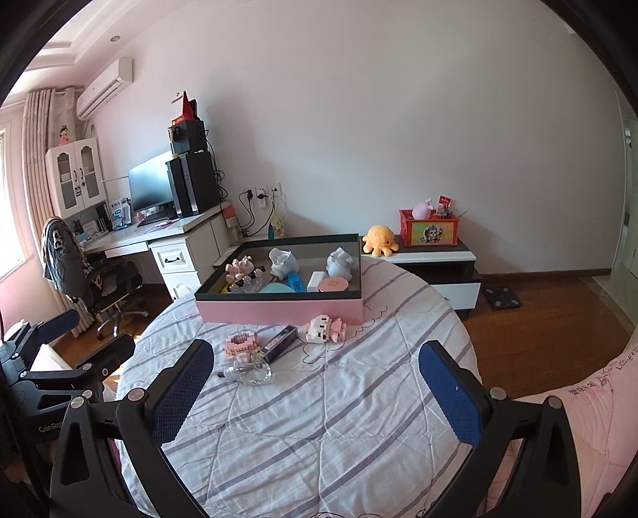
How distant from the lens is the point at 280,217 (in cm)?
152.9

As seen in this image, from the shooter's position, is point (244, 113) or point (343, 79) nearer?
point (343, 79)

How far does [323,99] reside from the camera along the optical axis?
1171mm

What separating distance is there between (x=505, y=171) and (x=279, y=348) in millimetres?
1719

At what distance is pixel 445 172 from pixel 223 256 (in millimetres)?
1443

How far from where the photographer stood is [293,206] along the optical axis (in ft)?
4.93

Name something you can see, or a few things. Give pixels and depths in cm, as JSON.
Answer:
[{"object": "table", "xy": [359, 418], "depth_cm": 21.6}]

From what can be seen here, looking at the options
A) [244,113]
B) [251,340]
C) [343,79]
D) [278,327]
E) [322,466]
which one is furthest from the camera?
[244,113]

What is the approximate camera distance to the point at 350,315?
1.135 ft

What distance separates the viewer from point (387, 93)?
3.594 feet

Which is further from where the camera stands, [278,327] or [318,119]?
[318,119]

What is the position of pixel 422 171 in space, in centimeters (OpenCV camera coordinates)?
(64.7, -60.3, 127.7)

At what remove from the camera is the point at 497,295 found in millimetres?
1337

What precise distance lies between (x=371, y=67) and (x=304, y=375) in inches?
61.20

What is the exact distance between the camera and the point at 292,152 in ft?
4.41

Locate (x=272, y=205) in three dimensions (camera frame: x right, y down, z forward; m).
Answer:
(-0.265, -0.429, 1.506)

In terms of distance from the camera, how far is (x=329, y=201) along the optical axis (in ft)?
4.78

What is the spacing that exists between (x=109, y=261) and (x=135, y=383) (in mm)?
1631
